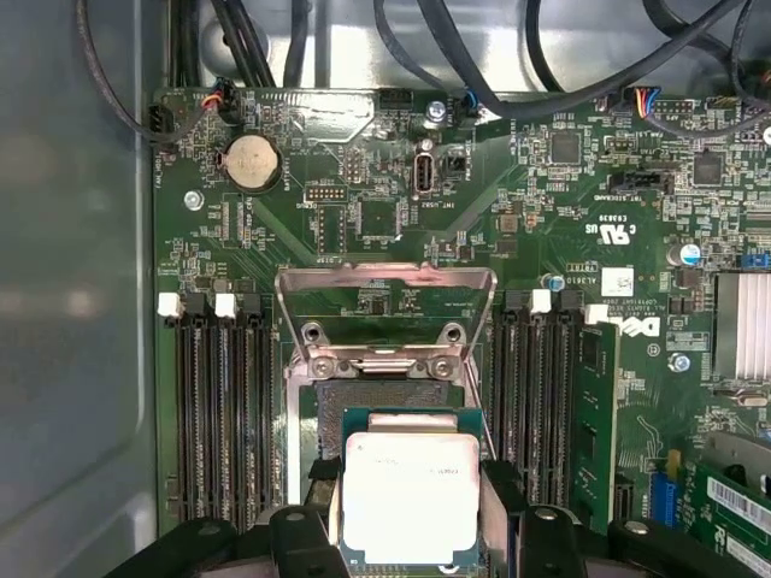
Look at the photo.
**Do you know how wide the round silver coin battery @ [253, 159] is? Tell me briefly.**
Somewhere near 0.020 metres.

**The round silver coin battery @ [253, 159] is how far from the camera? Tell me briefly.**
Roughly 0.182 metres from the viewpoint.

